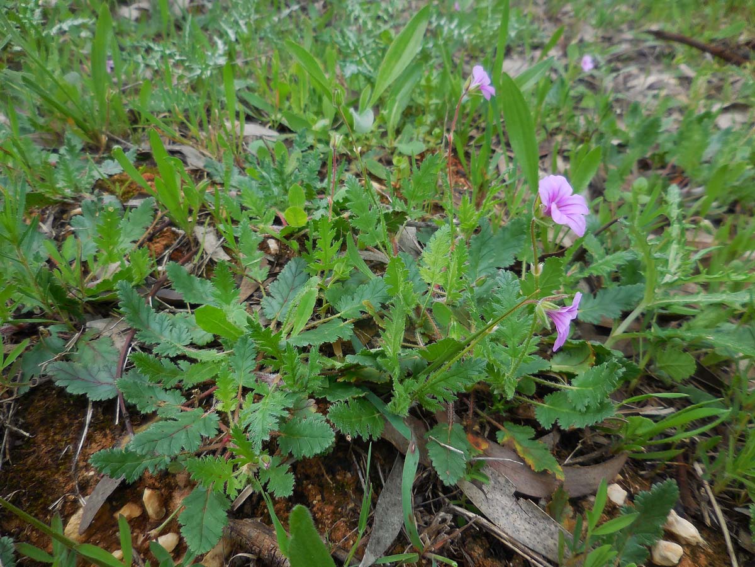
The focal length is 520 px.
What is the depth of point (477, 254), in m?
0.264
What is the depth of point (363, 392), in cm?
22.4
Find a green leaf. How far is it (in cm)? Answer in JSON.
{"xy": [520, 130], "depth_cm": 29.2}
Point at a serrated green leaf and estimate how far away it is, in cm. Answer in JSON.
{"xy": [176, 434], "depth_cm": 20.1}
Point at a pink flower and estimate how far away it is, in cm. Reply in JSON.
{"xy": [563, 203], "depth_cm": 22.3}
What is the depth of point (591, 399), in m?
0.220
